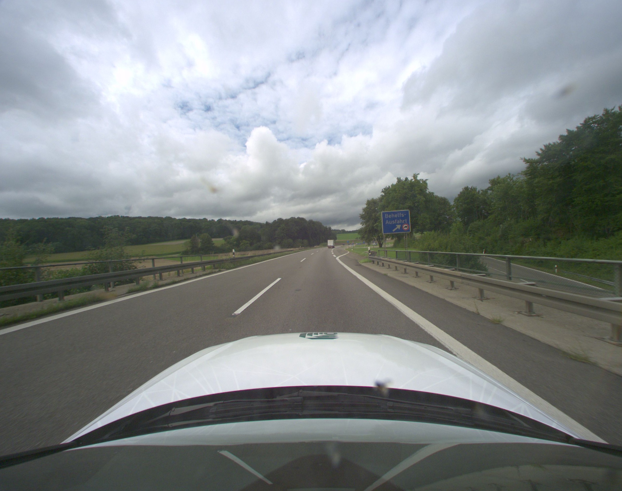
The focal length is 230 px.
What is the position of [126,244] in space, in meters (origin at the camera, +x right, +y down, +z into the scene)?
(-9.98, 0.04, 12.31)

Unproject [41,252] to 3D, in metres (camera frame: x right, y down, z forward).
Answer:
(-12.36, 0.36, 10.50)

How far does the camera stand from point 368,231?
70402mm

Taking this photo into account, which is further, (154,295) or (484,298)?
(154,295)

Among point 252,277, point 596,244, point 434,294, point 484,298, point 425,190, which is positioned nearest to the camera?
point 484,298

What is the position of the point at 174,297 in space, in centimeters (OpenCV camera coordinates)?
(-417, 156, 688)

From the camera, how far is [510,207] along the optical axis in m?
47.3

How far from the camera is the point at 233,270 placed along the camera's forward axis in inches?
589

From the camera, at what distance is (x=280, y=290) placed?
25.9 ft

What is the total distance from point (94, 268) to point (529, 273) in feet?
146

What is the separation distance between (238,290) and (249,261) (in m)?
13.7

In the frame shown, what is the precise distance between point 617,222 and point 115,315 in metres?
45.4

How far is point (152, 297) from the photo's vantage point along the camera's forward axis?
7.04 m

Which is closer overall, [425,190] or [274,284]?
[274,284]

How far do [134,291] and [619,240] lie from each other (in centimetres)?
4374

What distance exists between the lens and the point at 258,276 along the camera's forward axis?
11.5m

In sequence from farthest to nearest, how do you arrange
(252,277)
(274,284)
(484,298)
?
1. (252,277)
2. (274,284)
3. (484,298)

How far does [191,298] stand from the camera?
6.71 m

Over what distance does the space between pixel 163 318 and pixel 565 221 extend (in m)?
54.0

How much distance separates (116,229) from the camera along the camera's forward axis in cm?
1243

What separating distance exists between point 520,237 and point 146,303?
51919 mm

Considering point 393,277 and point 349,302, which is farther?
point 393,277

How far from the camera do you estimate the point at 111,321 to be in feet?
15.4
